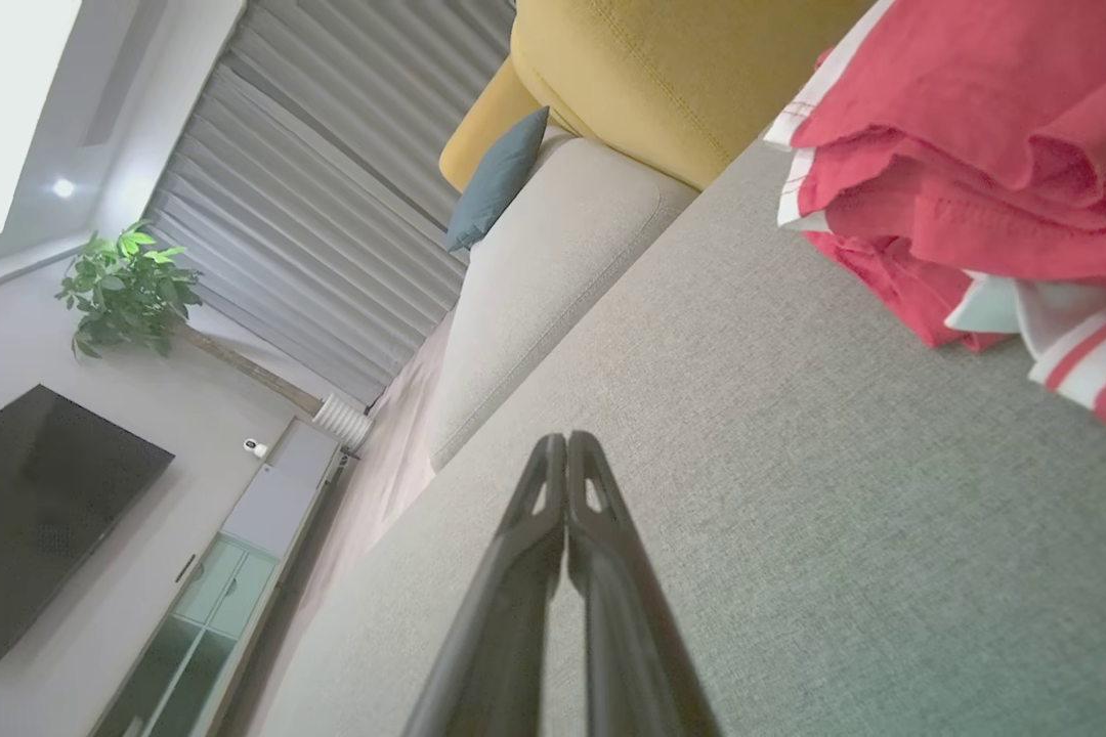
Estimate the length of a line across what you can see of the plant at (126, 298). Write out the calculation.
True size ~ 76.6 cm
Edge pixels: (89, 355), (160, 247)
Size in pixels = sqrt((160 - 89)**2 + (355 - 247)**2) = 129 px
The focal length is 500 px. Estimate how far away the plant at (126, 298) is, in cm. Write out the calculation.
Distance from the camera = focal length * true size / size in pixels = 500 * 76.6 / 129 = 296.9 cm
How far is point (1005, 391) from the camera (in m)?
0.152
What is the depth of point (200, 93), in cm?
313.2
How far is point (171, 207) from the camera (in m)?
3.463
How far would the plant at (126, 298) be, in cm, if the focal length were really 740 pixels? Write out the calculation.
Distance from the camera = focal length * true size / size in pixels = 740 * 76.6 / 129 = 439.4 cm
